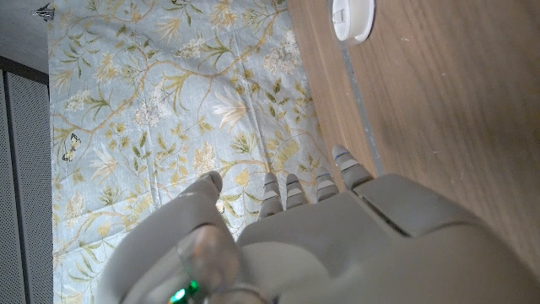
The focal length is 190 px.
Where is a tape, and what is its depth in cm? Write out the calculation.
Pixel: (353, 17)
Opposite edges: (332, 21), (372, 21)
Size in the image = 372 - 332 = 40 px
Actual size ~ 4.0 cm
Depth = focal length * actual size / size in the image = 190 * 4.0 / 40 = 19.0 cm
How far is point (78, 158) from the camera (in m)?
0.595
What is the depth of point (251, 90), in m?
0.523
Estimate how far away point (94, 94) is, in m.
0.627
